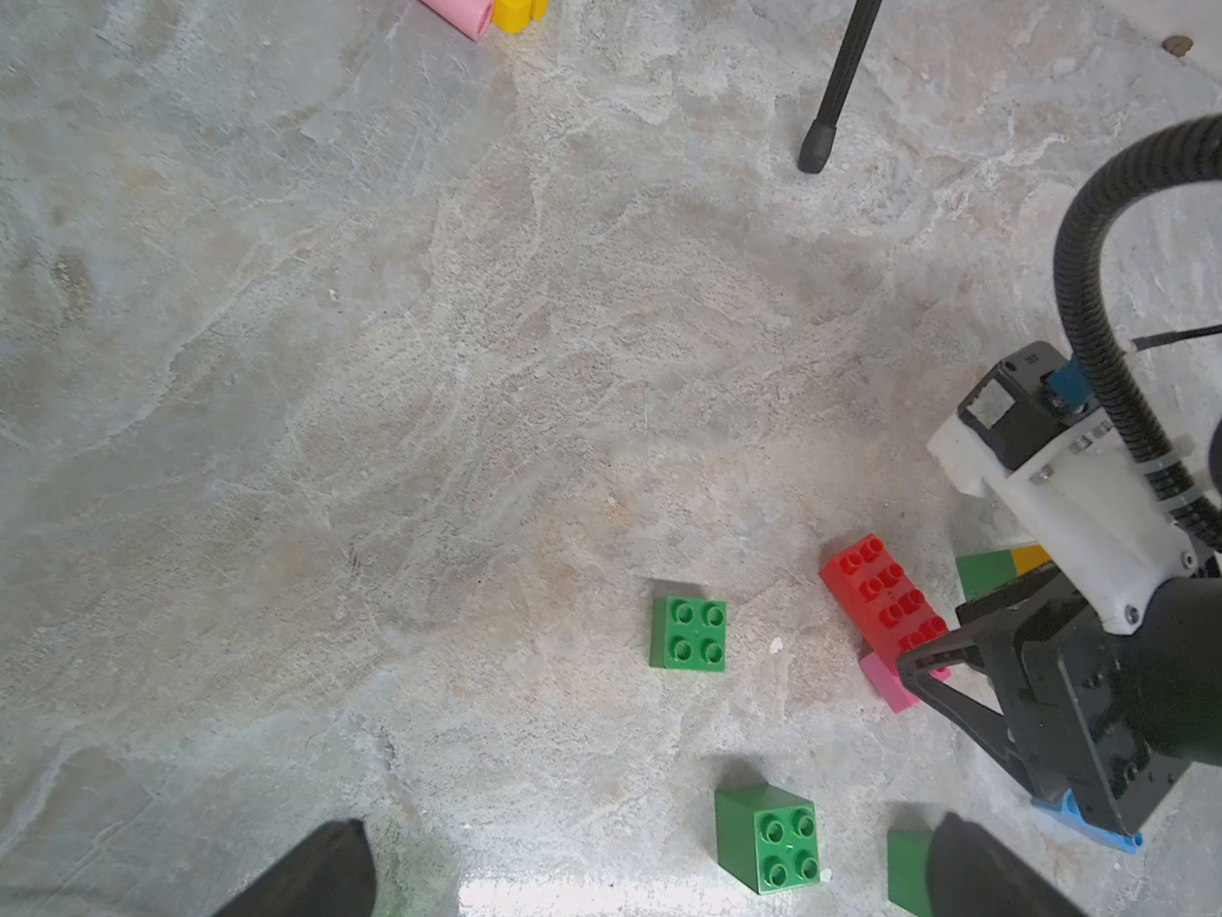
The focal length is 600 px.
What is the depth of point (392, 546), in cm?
26.1
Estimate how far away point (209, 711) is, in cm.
22.9
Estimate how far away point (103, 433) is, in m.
0.23
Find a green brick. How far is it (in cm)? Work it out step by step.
Location: (768, 825)
Endpoints: (717, 843), (816, 836)
Span in the image = √((816 - 717)² + (843 - 836)²) = 99 px
True span ≈ 4.5 cm
Distance = focal length · true span / span in the image = 600 · 4.5 / 99 = 27.3 cm
